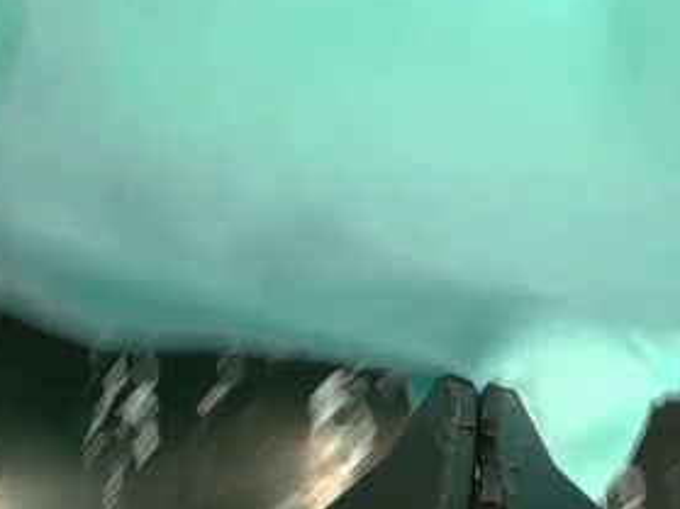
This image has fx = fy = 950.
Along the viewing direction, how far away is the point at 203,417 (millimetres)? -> 405 millimetres
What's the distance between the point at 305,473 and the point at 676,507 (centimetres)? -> 25.0 centimetres
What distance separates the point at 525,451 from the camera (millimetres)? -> 109 millimetres
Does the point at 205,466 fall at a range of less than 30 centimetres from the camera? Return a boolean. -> false
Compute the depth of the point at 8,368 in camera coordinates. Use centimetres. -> 37.1 centimetres
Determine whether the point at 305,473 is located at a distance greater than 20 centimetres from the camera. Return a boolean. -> true
